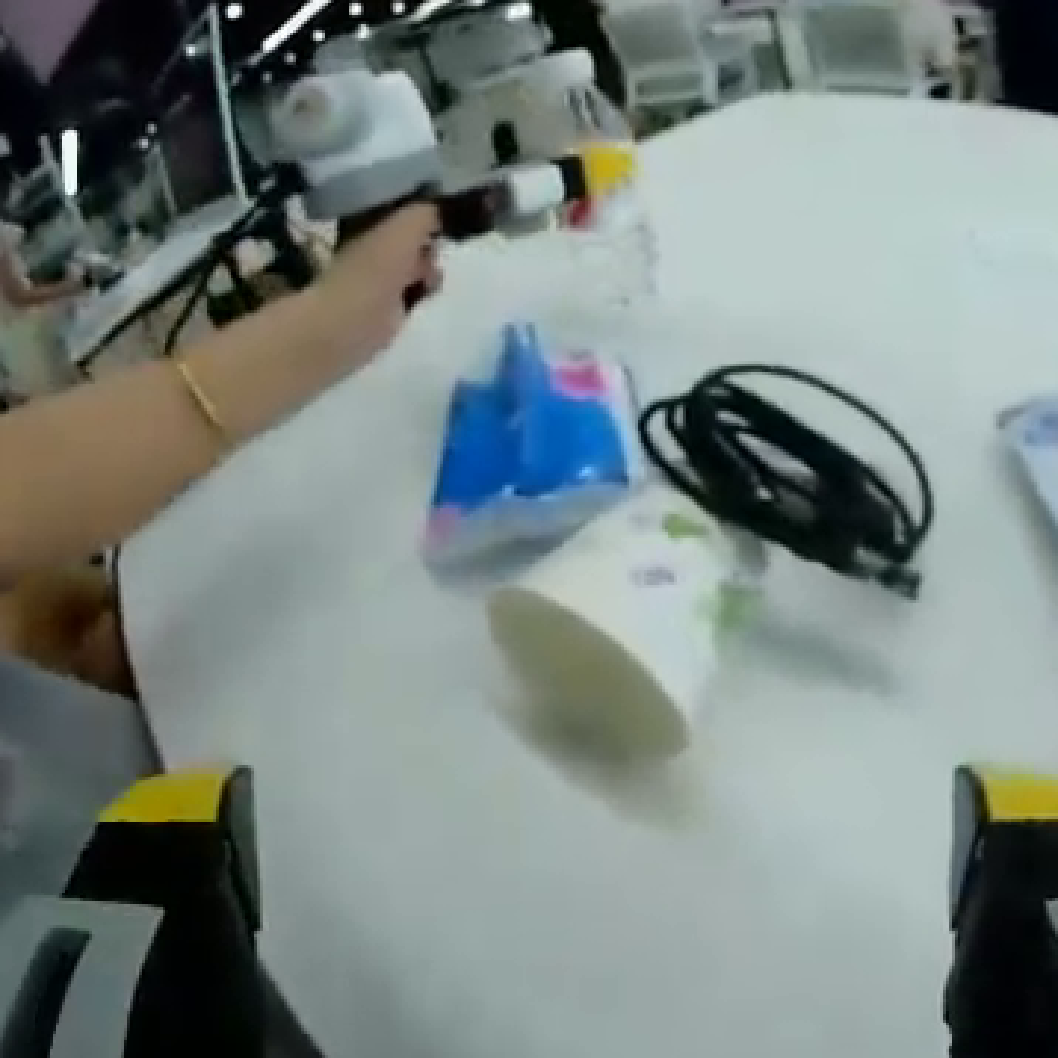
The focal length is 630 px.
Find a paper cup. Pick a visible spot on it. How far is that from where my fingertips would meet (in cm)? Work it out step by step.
Where the fingertips would meet: pixel (650, 757), depth ≈ 12.8 cm
Paper cup: pixel (607, 630), depth ≈ 15.2 cm
Ahead = object depth − fingertip depth = 15.2 − 12.8 = 2.4 cm
Right of the fingertips ≈ -0.9 cm
Down from the fingertips ≈ -2.4 cm
Straight-line distance = √(ahead² + right² + down²) = √(2.4² + (-0.9)² + (-2.4)²) = 3.5 cm
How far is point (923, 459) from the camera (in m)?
0.244
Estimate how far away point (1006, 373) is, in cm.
26.6
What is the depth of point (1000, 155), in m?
0.506
